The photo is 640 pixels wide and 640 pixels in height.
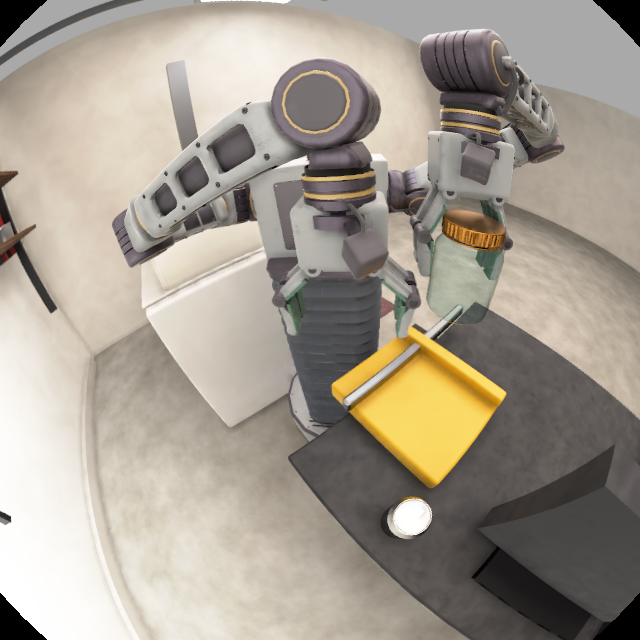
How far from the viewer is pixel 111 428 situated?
1421mm

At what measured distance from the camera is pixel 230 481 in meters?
1.180

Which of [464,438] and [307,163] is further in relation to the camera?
[307,163]

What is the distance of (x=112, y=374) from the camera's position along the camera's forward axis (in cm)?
186.4

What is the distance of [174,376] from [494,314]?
84.28 inches

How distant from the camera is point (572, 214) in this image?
10.991 feet

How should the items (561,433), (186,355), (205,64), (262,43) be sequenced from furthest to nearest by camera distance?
(262,43) → (205,64) → (186,355) → (561,433)

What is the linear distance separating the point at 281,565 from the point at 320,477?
3.296 feet

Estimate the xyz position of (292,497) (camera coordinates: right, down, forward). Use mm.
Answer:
(-145, 936, 1104)

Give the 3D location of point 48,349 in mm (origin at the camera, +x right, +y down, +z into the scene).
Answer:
(-2291, 249, 1237)

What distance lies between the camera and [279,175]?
21.06 inches

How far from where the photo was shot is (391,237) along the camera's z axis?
128.70 inches

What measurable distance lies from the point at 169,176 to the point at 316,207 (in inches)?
6.54

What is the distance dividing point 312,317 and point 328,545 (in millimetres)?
1123

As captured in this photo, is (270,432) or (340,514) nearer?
(340,514)

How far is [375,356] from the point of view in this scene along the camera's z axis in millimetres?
567

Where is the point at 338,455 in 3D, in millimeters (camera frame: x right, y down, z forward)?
(36, 264, 445)

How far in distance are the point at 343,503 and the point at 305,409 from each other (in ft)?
2.915

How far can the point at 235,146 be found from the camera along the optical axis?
0.571ft

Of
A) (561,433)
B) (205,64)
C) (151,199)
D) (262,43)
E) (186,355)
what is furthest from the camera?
(262,43)

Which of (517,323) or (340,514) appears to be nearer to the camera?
(340,514)

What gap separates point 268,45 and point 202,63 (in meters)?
0.758

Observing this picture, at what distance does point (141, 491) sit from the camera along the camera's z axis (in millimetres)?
1076
